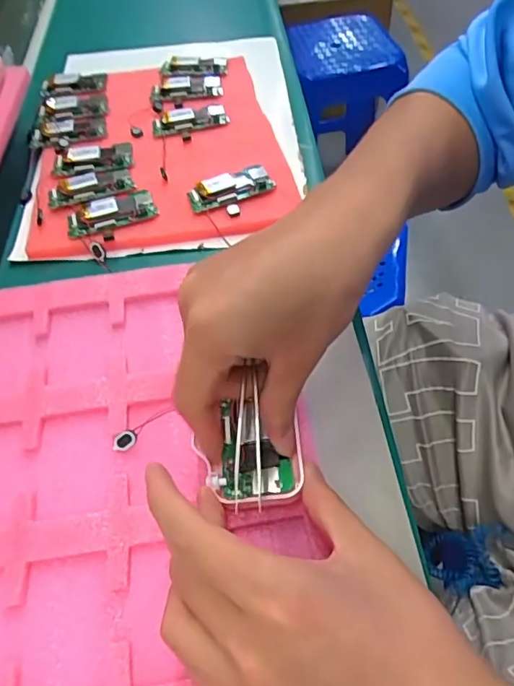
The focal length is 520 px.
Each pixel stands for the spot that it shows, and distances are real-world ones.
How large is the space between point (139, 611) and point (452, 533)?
1.155 ft

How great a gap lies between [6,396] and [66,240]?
0.144m

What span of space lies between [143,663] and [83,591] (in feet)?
0.158

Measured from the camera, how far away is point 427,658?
196mm

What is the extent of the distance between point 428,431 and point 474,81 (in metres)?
0.291

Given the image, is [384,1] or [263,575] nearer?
[263,575]

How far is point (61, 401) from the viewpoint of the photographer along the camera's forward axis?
330 millimetres

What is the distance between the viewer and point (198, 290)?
249mm

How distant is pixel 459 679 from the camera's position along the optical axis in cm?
19.7

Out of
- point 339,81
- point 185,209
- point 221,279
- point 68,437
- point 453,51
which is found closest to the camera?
point 221,279

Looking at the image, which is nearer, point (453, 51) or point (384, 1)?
point (453, 51)

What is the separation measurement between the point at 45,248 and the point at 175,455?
215 mm

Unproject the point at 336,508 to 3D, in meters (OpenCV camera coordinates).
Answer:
(0.039, 0.081, 0.256)

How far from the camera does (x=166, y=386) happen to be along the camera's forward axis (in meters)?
0.332

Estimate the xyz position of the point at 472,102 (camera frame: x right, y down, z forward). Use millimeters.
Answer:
(140, -156, 340)

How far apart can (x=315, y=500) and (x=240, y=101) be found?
422 mm

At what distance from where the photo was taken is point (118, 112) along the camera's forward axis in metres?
0.526

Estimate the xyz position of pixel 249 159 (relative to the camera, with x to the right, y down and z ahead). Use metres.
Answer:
(-0.007, -0.163, 0.466)

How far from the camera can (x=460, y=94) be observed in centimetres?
34.5

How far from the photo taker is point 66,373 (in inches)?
13.52

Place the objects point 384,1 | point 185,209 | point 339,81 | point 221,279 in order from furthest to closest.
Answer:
1. point 384,1
2. point 339,81
3. point 185,209
4. point 221,279

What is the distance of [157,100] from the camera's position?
1.751 feet

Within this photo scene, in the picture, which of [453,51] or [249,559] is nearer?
[249,559]
